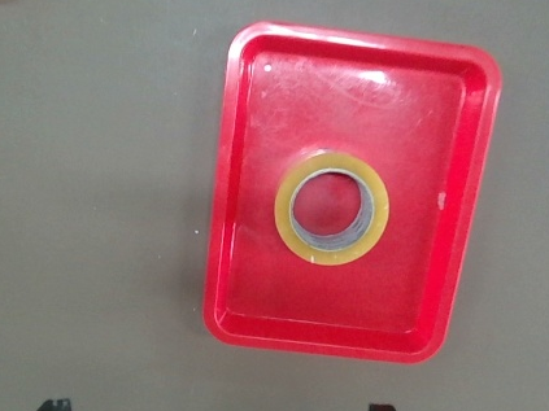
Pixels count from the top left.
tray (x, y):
(268, 301)
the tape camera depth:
54.0 cm
